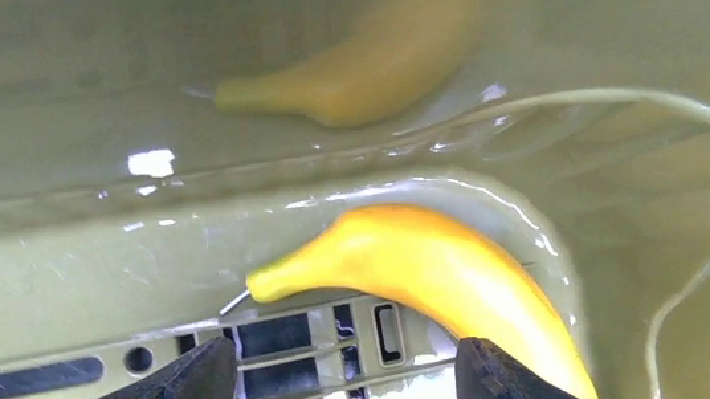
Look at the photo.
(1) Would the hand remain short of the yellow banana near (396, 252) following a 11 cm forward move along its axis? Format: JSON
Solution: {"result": false}
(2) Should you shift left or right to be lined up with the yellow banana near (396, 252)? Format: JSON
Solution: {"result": "right"}
